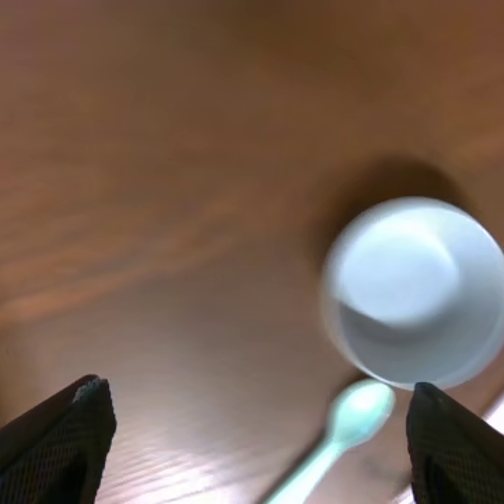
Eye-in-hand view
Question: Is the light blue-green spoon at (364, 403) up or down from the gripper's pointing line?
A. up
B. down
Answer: B. down

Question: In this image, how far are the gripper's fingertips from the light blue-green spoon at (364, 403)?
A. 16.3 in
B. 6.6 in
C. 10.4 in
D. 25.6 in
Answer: C. 10.4 in

